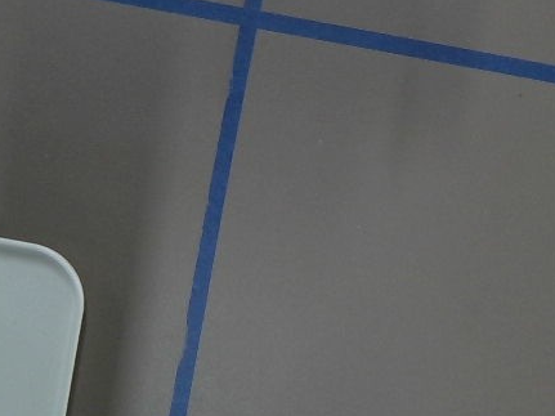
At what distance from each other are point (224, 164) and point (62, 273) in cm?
11.5

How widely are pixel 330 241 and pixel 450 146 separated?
9.0cm

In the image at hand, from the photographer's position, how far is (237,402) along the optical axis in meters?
0.360

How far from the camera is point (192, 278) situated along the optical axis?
0.353m

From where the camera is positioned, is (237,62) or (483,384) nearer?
(237,62)

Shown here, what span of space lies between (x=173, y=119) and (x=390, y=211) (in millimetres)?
140

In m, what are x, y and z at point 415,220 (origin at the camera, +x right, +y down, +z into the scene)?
(0.082, 0.008, 0.358)

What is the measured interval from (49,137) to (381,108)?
0.195 m

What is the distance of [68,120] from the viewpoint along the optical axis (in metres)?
0.342

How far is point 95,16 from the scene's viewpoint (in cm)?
33.8

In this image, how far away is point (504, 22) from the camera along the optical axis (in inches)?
13.83

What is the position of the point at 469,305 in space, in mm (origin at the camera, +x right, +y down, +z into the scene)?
(116, 59, 364)

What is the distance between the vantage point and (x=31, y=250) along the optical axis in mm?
339

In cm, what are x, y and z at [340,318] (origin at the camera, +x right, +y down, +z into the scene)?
(3.8, 6.7, 36.0)

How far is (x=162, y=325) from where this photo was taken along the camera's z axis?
0.354 metres

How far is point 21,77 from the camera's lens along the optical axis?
339mm

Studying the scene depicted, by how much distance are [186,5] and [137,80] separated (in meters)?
0.052

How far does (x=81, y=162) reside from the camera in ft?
1.128

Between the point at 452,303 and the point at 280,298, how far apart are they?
4.11 inches

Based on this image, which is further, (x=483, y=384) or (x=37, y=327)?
(x=483, y=384)
